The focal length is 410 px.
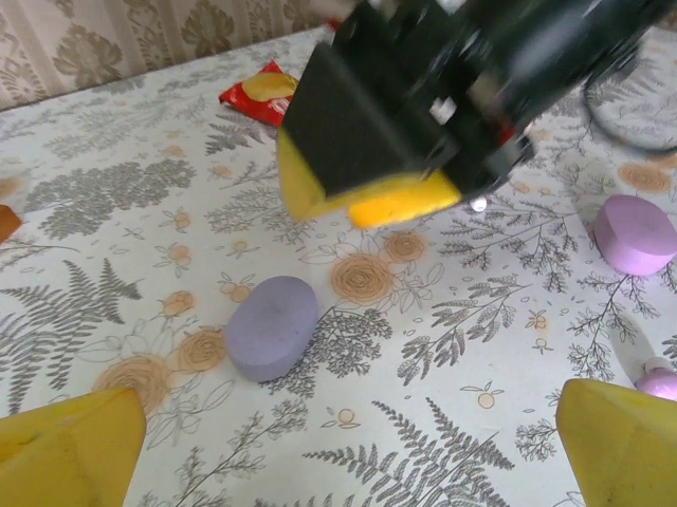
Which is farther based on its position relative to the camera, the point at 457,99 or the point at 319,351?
the point at 319,351

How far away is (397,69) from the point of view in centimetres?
14.4

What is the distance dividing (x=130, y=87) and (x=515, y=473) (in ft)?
1.66

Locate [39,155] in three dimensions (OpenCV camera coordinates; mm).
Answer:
(-273, -89, 368)

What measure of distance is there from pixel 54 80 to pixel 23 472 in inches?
20.44

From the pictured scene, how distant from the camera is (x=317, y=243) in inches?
11.49

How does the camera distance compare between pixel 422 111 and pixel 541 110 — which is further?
pixel 541 110

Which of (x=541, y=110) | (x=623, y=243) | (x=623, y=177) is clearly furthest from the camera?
(x=623, y=177)

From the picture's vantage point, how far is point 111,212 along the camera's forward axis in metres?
0.32

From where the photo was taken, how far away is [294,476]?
191mm

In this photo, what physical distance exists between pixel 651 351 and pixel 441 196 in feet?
0.50

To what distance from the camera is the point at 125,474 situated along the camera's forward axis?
3.53 inches

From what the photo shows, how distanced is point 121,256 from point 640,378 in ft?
1.07

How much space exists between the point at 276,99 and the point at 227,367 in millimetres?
258

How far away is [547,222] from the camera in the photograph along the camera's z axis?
0.30 metres

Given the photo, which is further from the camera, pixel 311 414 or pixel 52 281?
pixel 52 281

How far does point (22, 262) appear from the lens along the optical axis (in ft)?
0.93

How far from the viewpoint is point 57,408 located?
3.04 inches

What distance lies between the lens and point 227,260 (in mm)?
282

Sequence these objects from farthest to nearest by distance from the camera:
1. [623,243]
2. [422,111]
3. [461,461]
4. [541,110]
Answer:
1. [623,243]
2. [461,461]
3. [541,110]
4. [422,111]

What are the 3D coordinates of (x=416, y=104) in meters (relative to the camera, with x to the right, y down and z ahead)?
(0.025, -0.051, 0.139)

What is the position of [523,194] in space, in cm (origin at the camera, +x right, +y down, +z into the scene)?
(14.4, -4.7, 32.6)

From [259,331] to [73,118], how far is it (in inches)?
13.84
